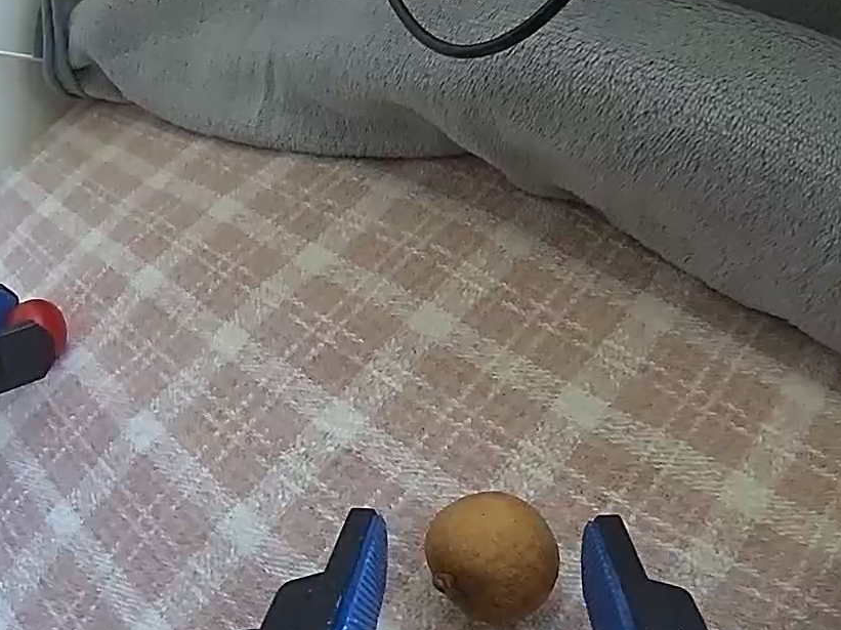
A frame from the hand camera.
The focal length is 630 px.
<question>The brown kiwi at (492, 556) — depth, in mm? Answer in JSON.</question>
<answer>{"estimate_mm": 120}</answer>
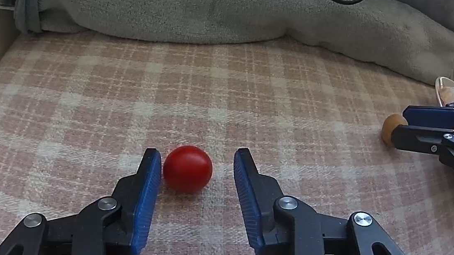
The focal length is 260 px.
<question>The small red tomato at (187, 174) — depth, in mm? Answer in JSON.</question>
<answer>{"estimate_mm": 120}</answer>
